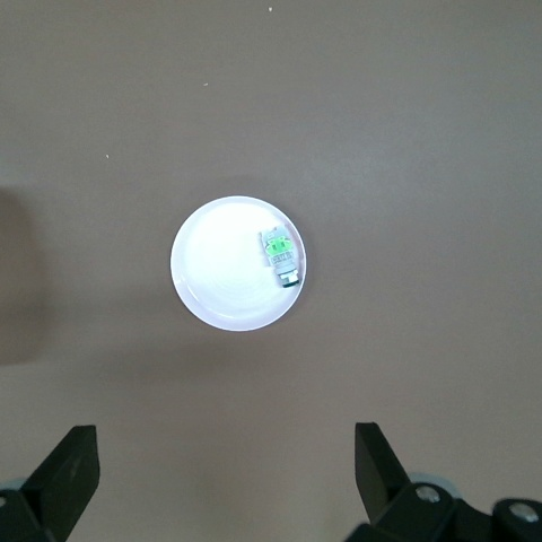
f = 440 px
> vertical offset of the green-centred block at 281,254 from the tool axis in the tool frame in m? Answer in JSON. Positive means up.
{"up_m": 0.035}
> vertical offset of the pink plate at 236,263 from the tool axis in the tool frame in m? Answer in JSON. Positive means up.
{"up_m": 0.021}
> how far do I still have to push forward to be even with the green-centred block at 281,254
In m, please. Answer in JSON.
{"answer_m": 0.424}
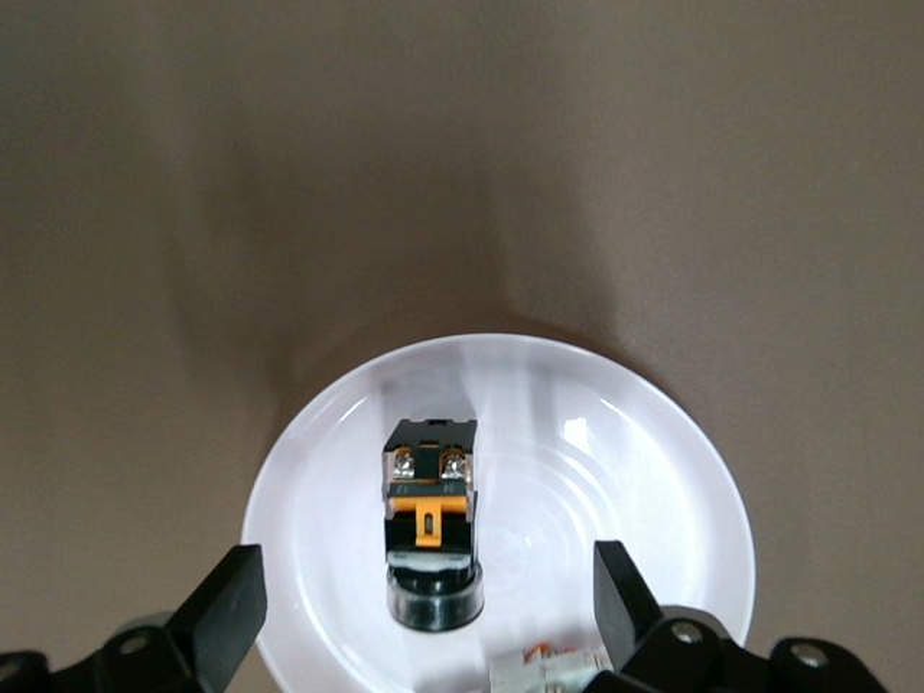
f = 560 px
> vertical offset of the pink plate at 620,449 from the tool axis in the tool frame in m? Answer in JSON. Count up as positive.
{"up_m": 0.019}
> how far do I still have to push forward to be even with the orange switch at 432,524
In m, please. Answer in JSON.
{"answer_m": 0.016}
